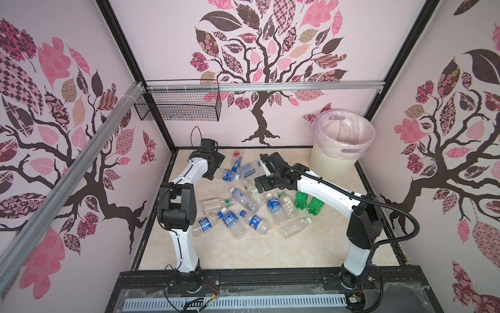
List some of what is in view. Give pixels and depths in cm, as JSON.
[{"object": "square clear bottle green ring", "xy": [212, 205], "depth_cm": 95.1}, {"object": "clear empty bottle white cap", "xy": [286, 230], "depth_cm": 88.1}, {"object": "black corrugated cable conduit", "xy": [305, 176], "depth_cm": 58.7}, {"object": "white ribbed waste bin", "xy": [326, 166], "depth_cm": 99.3}]
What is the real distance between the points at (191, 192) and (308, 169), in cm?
36.9
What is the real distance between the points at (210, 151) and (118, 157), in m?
0.377
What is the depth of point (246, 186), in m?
1.012
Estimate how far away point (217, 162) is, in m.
0.912
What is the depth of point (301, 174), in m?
0.585
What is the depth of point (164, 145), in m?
1.178
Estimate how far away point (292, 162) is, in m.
1.133
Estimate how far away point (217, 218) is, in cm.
89.8
